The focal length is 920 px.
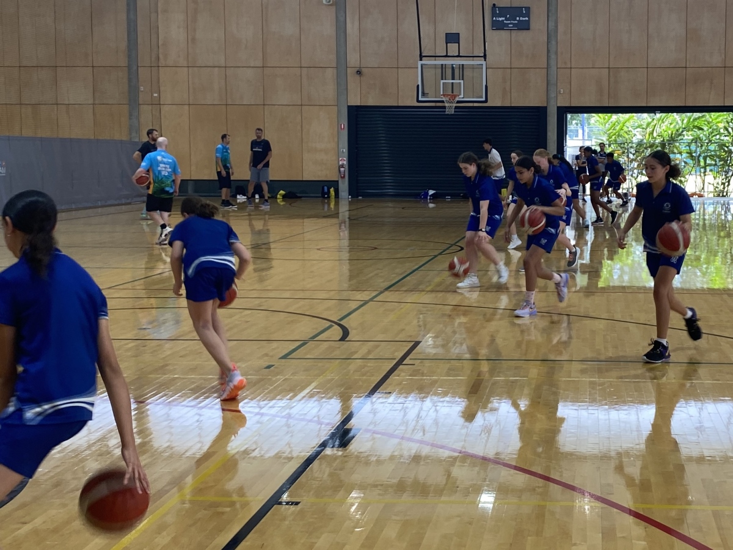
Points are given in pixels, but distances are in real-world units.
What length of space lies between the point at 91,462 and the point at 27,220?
2.38 m

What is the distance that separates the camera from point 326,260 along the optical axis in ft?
45.3

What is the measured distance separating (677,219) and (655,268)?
1.47ft

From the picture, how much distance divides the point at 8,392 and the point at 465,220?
1894cm

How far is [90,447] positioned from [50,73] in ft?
84.1

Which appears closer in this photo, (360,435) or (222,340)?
(360,435)

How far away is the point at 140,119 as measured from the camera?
95.5ft

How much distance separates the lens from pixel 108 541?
392 centimetres

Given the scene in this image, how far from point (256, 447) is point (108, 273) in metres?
7.95

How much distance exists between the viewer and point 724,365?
23.0ft

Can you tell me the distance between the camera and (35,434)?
2.91 metres

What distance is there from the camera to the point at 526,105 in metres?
29.2

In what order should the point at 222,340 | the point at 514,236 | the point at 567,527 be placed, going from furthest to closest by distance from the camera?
the point at 514,236 > the point at 222,340 > the point at 567,527

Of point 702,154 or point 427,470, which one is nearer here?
point 427,470

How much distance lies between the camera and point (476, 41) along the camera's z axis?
2905 cm

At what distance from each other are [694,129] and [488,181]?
72.7ft

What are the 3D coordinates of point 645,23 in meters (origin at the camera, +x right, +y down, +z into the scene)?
(8.67, -7.80, 28.52)

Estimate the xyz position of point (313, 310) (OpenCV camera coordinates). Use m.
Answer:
(-0.56, 0.37, 9.61)

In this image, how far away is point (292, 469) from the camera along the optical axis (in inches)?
190

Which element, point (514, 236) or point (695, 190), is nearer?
point (514, 236)

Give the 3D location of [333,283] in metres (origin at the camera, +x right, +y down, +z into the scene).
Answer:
(-0.42, 0.11, 11.49)

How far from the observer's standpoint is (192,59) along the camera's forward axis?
1171 inches

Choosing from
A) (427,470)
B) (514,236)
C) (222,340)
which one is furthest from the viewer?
(514,236)
